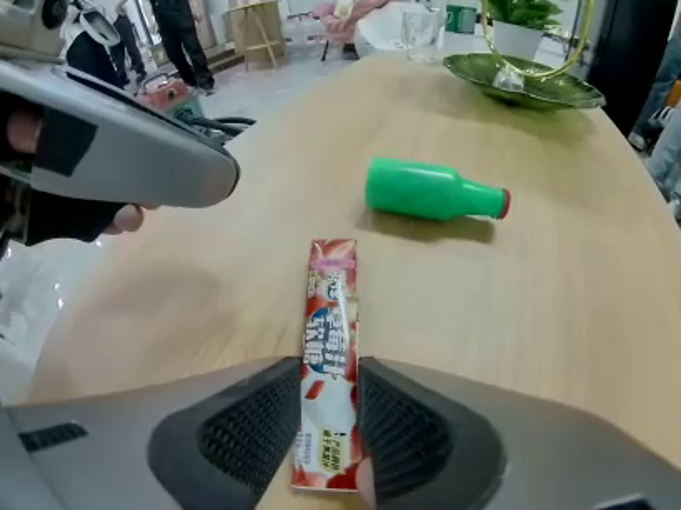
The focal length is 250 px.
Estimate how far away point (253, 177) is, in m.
0.225
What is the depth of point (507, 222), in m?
0.159
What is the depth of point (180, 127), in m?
0.088
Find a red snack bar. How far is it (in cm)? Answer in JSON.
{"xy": [328, 304], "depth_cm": 12.2}
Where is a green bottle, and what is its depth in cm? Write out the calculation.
Position in the image: (432, 190)
Edges: (432, 221), (441, 167)
Size in pixels = √((441 - 432)² + (221 - 167)²) = 55 px
True size ≈ 3.5 cm
Distance = focal length × true size / size in pixels = 250 × 3.5 / 55 = 15.9 cm
